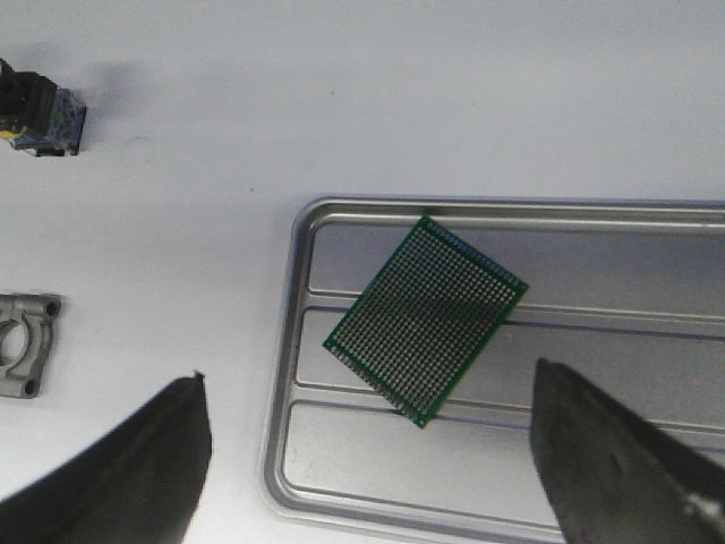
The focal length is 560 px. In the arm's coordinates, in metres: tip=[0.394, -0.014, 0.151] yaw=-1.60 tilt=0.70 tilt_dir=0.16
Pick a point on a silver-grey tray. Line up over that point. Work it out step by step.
Silver-grey tray: at (623, 305)
Going straight down, the gripper lands at: (424, 431)
Gap right in the image ≈ 0.089 m
Gap up in the image ≈ 0.051 m
Image right, in the arm's axes = (cos(yaw), sin(yaw)) = (cos(-1.60), sin(-1.60)) = (-0.029, -1.000)
Image up, in the arm's axes = (-sin(yaw), cos(yaw)) = (1.000, -0.029)
Move = gap right × image right + gap up × image up = 0.089 × (-0.029, -1.000) + 0.051 × (1.000, -0.029) = (0.048, -0.090) m
New position = tip + move = (0.394, -0.014) + (0.048, -0.090) = (0.442, -0.104) m
Length of the move = √(0.048² + (-0.090)²) = 0.102 m
Already lined up (within 0.02 m)? 0.102 ≥ 0.02, so no
